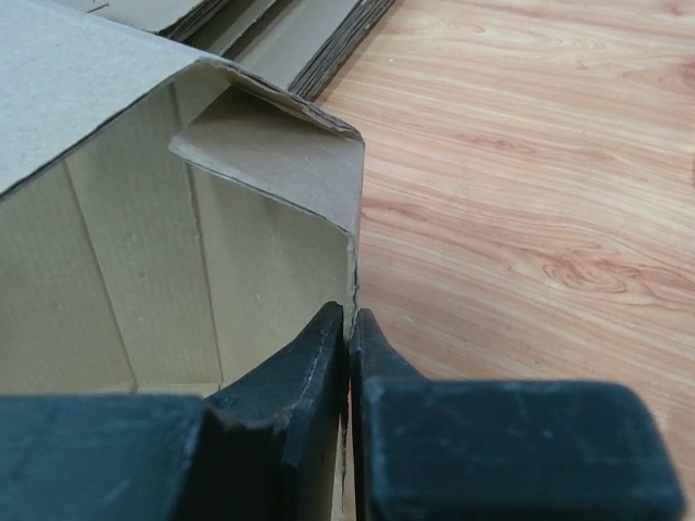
The spot at pixel (308, 358) and the spot at pixel (575, 27): which of them is farther from the lens?
(1) the spot at pixel (308, 358)
(2) the spot at pixel (575, 27)
2
Camera distance of the spot at pixel (575, 343)?
(1) 251 millimetres
(2) 806 millimetres
(3) 449 millimetres
1
Along the viewing direction, how far away is the spot at pixel (165, 174)?
(1) 172 millimetres
(2) 81 millimetres
(3) 366 millimetres
1
Distance of the spot at pixel (419, 91) from the lens?
(1) 200 millimetres
(2) 111 millimetres
(3) 362 millimetres
3
